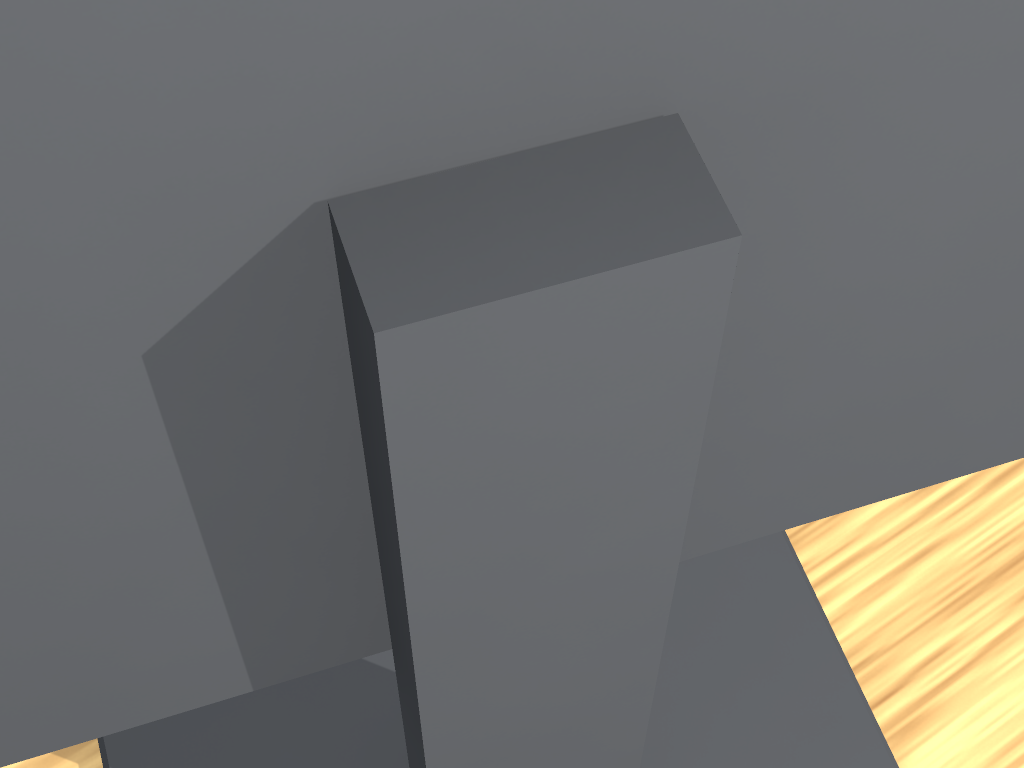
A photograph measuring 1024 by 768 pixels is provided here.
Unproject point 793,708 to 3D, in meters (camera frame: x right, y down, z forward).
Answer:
(0.083, 0.096, 0.479)

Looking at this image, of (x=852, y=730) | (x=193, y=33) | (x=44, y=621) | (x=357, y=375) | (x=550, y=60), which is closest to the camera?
(x=193, y=33)

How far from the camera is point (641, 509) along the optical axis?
0.294m

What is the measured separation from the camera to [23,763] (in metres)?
0.479

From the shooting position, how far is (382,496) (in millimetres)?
282

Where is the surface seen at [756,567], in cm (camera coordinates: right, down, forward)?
(7.6, 5.7, 50.4)

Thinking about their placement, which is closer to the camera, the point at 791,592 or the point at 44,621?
the point at 44,621

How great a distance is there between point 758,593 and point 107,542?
0.840 ft

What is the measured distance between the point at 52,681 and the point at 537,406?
0.138 metres

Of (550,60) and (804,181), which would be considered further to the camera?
(804,181)

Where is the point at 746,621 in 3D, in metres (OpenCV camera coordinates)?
(0.072, 0.073, 0.494)

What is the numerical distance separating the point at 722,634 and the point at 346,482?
0.217 m

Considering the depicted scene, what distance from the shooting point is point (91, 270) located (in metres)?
0.234

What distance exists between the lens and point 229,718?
1.564 feet

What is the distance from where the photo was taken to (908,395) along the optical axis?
35.2 cm

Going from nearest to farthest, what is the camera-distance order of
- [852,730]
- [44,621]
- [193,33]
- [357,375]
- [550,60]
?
[193,33]
[550,60]
[357,375]
[44,621]
[852,730]

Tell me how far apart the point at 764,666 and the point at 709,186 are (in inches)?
10.92

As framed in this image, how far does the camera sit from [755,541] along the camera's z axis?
50.9cm

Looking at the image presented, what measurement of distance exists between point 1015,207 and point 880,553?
0.768 ft

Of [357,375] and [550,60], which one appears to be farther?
[357,375]

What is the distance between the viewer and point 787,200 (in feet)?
0.908

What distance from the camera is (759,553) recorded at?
50.7 centimetres

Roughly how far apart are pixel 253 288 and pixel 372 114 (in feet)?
0.125
